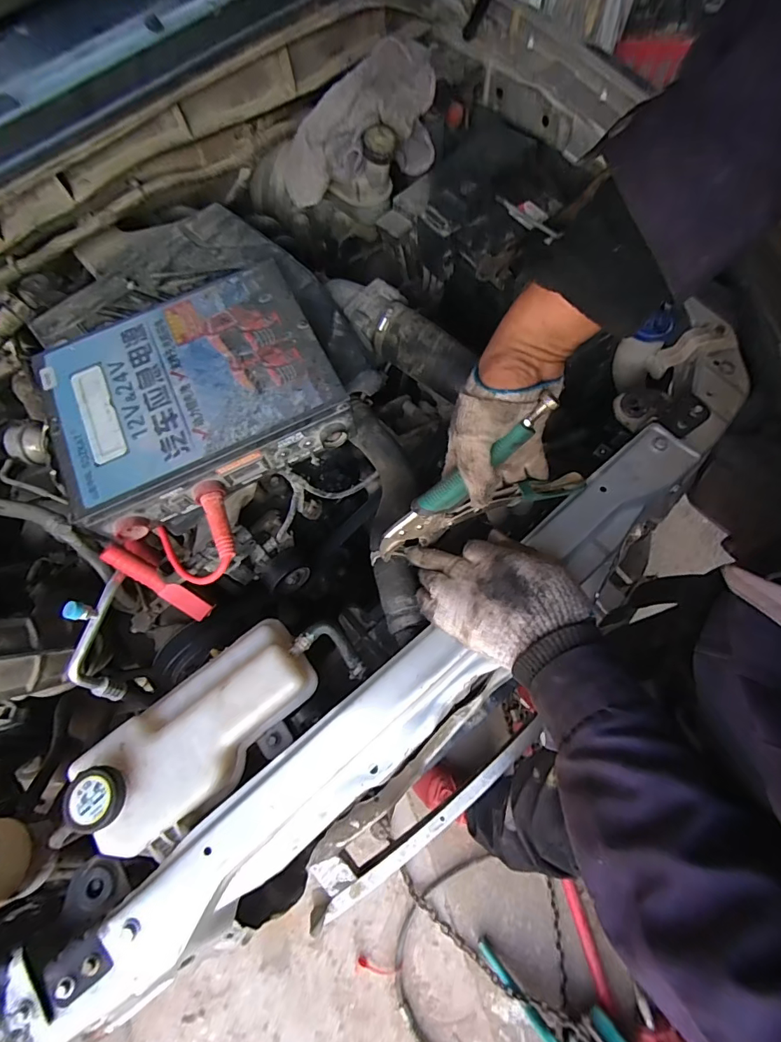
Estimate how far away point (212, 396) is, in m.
0.457
